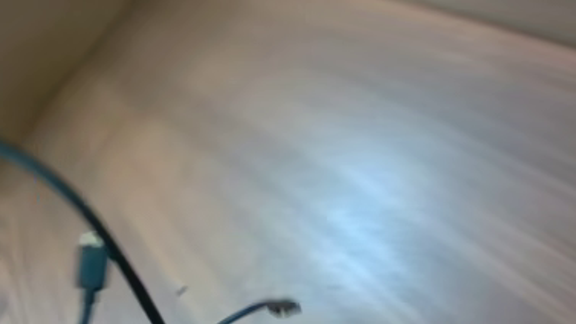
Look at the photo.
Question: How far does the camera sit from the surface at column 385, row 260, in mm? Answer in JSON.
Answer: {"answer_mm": 407}

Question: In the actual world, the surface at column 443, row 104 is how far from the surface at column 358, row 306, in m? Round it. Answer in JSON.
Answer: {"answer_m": 0.19}

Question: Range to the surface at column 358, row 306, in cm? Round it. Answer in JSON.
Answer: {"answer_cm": 40}

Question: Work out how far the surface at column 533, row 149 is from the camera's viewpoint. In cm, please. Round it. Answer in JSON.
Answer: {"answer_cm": 39}

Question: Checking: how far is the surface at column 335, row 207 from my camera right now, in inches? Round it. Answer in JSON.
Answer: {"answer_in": 18}

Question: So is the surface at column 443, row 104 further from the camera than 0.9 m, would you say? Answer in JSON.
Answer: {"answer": false}

